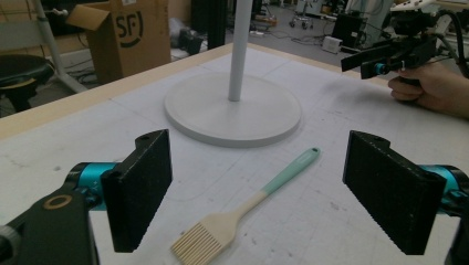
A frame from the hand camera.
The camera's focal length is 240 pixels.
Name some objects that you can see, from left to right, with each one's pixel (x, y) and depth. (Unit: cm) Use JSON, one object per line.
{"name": "black round stool", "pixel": [20, 74], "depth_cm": 82.0}
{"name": "brown cardboard box", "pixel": [126, 38], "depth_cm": 154.4}
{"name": "white round stand", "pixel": [199, 107], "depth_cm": 34.5}
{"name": "basting brush", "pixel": [215, 232], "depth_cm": 19.8}

